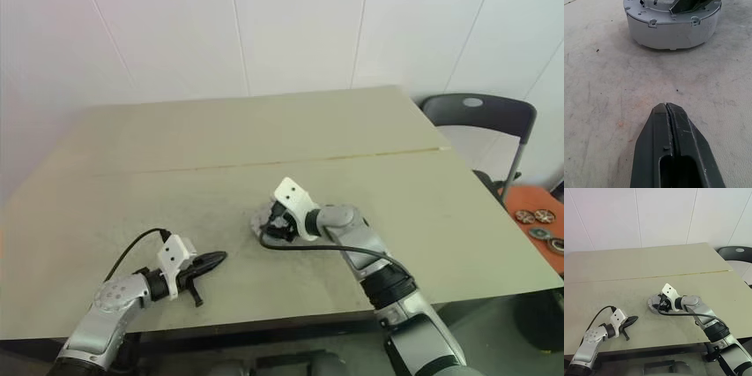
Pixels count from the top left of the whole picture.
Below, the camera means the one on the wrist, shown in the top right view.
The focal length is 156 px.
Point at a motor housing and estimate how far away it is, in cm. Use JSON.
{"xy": [672, 29], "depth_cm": 11.8}
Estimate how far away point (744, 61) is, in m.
0.118
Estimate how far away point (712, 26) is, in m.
0.126
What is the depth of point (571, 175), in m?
0.075
